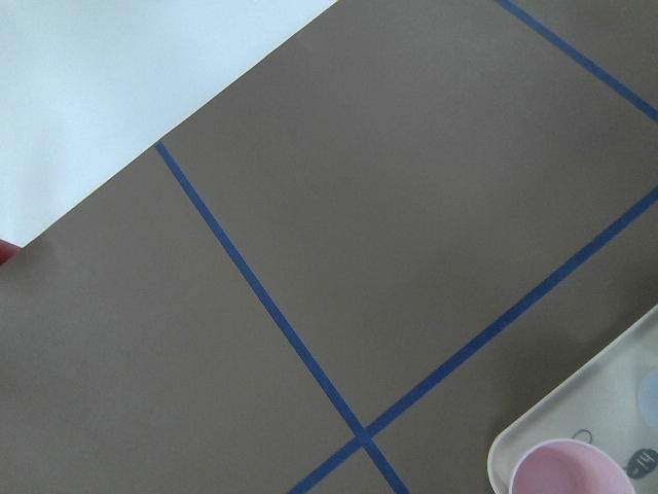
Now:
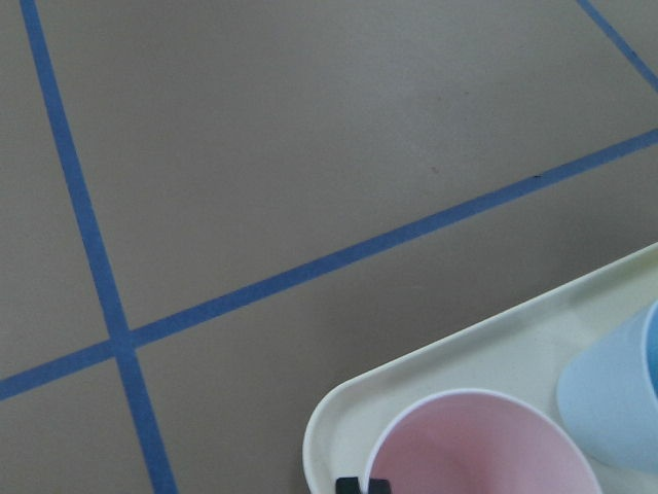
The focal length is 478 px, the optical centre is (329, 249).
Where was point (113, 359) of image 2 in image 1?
[362, 448]
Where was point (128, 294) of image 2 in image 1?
[354, 406]
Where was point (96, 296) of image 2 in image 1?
[337, 412]
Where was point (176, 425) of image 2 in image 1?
[411, 477]
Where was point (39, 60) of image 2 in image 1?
[237, 264]
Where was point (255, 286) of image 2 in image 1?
[426, 381]
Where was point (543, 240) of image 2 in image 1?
[606, 294]
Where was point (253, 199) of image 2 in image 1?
[403, 322]
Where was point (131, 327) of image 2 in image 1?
[364, 426]
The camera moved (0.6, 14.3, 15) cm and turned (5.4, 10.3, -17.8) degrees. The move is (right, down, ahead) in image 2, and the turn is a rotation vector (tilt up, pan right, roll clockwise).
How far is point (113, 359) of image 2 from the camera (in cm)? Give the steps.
In image 1: (362, 448)
Lens distortion: small
With the camera's turn undone = (362, 448) rotated by (-5.4, -10.3, 17.8) degrees = (203, 493)
Disparity in y = 493 - 359 = 134 px
Pixels from centre = 493 - 249 = 244 px
Depth = (focal length * move down - pixels from centre * move ahead) / disparity = (478 * 14.3 - 244 * 15) / 134 = (6835.4 - 3660) / 134 = 3175.4 / 134 = 23.7 cm
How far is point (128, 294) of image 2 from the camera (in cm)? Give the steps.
In image 1: (354, 406)
Lens distortion: small
With the camera's turn undone = (354, 406) rotated by (-5.4, -10.3, 17.8) degrees = (209, 447)
Disparity in y = 447 - 294 = 153 px
Pixels from centre = 447 - 249 = 198 px
Depth = (focal length * move down - pixels from centre * move ahead) / disparity = (478 * 14.3 - 198 * 15) / 153 = (6835.4 - 2970) / 153 = 3865.4 / 153 = 25.3 cm
